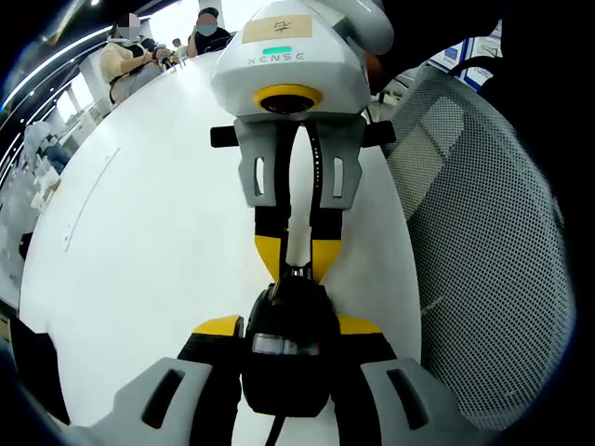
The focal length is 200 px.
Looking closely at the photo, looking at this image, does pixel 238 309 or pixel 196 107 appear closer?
pixel 238 309

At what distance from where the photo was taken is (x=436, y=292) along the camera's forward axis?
16.4 centimetres

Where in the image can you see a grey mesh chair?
(483,233)

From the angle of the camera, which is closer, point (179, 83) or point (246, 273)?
point (246, 273)

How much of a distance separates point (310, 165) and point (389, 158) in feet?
0.448

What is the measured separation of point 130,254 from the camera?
0.604ft

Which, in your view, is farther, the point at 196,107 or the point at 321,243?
the point at 196,107

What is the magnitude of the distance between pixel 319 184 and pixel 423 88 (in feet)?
0.754

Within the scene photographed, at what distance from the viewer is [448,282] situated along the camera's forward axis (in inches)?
6.03

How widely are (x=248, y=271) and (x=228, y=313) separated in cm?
4.4

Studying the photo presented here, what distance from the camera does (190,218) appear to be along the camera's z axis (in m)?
0.206

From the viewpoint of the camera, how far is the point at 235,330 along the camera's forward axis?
85 mm

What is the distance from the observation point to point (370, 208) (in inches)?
8.17

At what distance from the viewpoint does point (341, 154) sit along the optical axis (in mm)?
117

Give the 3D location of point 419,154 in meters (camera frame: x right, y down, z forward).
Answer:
(0.174, -0.097, 0.215)

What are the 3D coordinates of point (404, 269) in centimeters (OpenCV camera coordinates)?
(11.3, 4.4, 17.1)

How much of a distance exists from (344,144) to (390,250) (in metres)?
0.123

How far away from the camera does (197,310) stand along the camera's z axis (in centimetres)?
15.5
